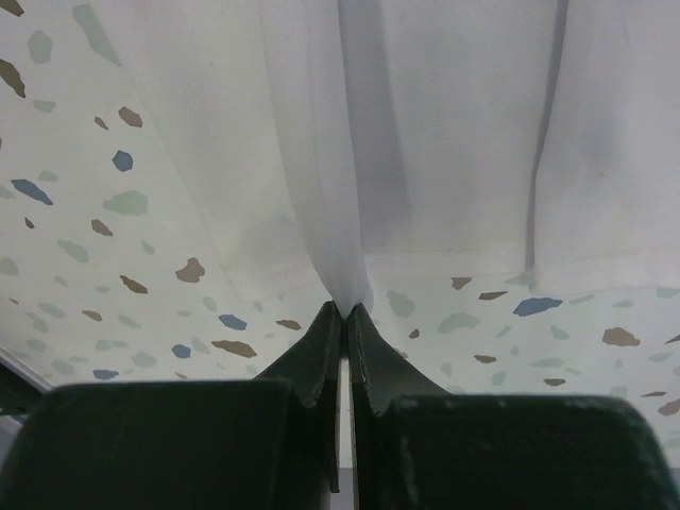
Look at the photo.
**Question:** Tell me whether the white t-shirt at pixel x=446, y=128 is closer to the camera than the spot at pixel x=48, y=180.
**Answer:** Yes

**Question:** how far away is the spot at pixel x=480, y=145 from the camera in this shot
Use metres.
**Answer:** 0.145

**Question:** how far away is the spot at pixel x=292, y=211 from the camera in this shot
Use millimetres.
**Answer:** 169

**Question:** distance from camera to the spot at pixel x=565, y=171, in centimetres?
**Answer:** 14.6

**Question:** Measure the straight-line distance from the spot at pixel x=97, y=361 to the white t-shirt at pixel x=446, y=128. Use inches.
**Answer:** 10.3

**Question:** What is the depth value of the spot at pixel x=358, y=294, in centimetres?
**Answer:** 15.7

